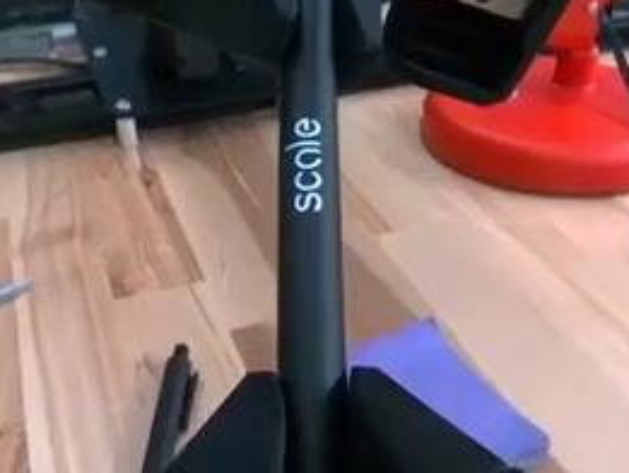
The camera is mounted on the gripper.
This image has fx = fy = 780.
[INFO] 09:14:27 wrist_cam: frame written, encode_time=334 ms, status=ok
**Question:** Nearer to camera: the pen near (304, 199), or the surface at (251, 430)? Return JSON.
**Answer:** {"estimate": "surface at (251, 430)"}

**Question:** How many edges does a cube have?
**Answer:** A cube has 12 edges.

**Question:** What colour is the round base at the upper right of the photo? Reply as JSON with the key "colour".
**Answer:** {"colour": "red"}

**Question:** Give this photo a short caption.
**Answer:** Gripper holding a black pen over a wooden table

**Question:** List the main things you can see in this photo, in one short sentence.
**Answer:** There are two black pens, a purple flat item, a round red base, black gripper fingers and a wooden surface.

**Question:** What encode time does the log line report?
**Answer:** 334 ms

